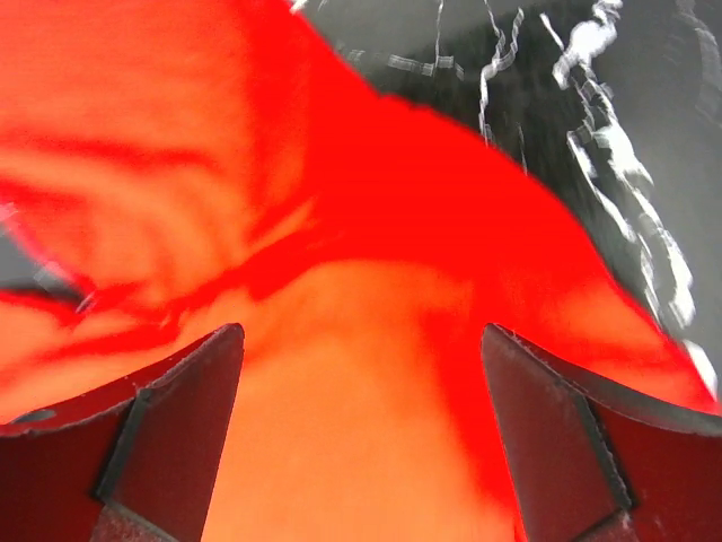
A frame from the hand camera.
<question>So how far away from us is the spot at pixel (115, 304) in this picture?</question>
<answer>23.5cm.</answer>
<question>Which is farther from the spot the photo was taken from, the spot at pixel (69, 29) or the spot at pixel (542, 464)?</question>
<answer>The spot at pixel (69, 29).</answer>
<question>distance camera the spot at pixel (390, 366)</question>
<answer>21.1cm.</answer>
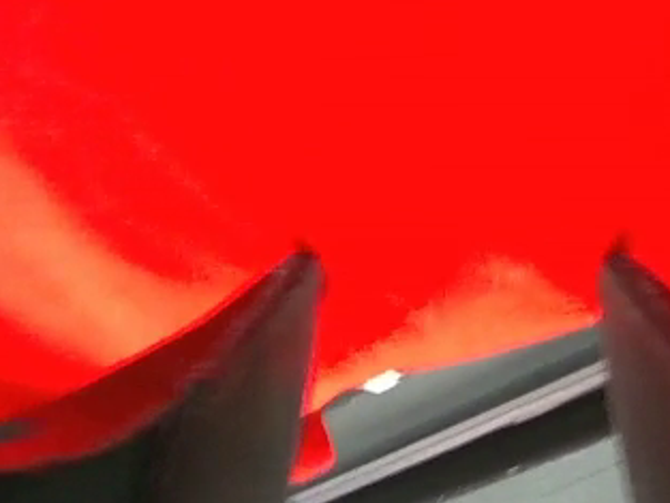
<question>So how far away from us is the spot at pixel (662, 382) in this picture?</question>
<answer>10.3cm.</answer>
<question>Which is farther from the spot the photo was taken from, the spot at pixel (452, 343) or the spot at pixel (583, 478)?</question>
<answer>The spot at pixel (583, 478).</answer>
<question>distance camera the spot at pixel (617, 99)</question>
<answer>11.9cm.</answer>
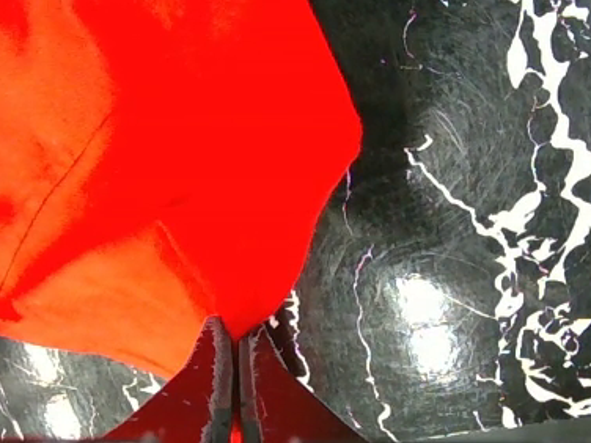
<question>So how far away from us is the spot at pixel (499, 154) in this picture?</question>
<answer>22.8cm.</answer>
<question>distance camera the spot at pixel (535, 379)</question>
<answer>24.8cm.</answer>
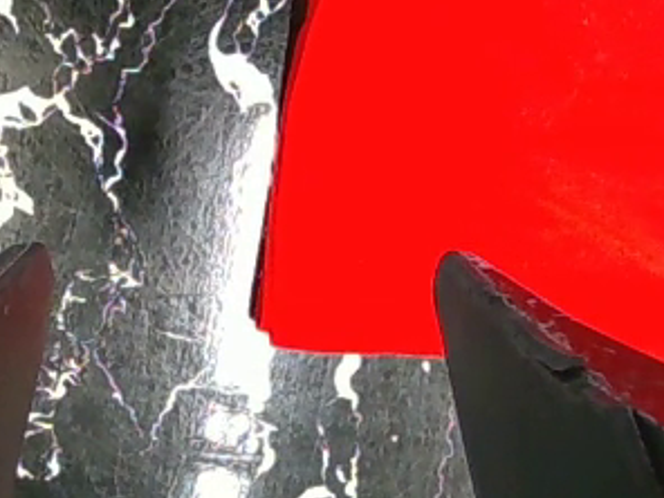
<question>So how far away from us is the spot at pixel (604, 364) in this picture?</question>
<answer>10.0cm.</answer>
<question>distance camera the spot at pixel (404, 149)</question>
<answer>32.0cm.</answer>
